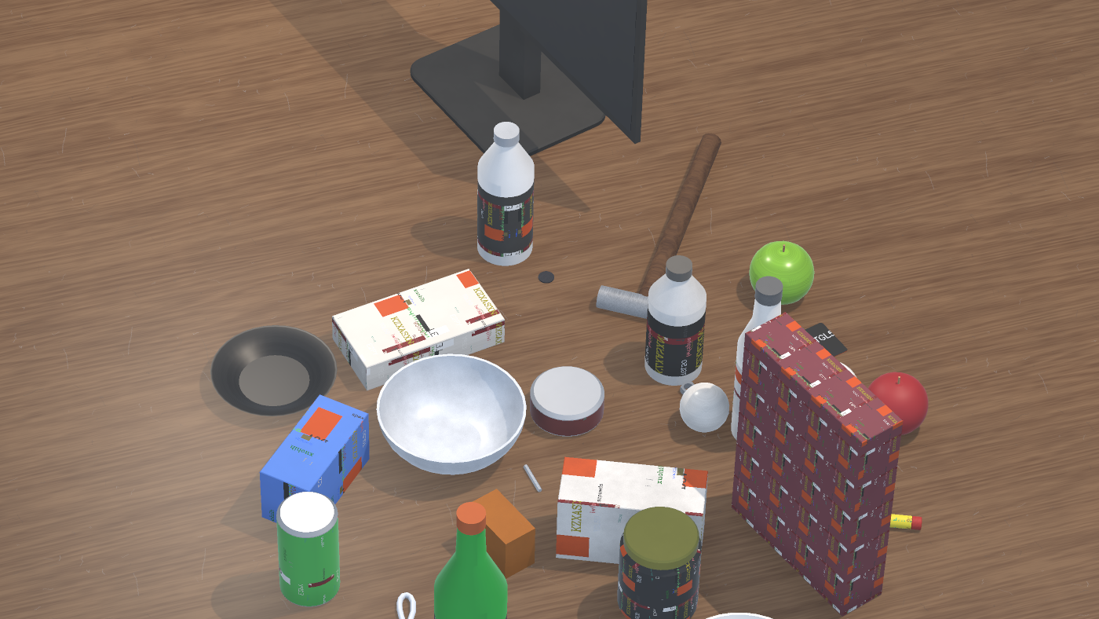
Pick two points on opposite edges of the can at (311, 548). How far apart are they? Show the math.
True span: about 6.5 cm
Endpoints: (278, 550), (338, 548)
Apparent span = sqrt((338 - 278)^2 + (550 - 548)^2) = 60 px
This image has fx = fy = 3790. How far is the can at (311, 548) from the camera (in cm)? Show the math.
Distance = focal length * true span / apparent span = 3790 * 6.5 / 60 = 410.6 cm
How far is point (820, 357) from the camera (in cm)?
403.1
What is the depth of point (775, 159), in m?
4.66
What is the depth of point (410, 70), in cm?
475.0
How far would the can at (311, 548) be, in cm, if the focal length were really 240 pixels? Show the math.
Distance = focal length * true span / apparent span = 240 * 6.5 / 60 = 26.0 cm
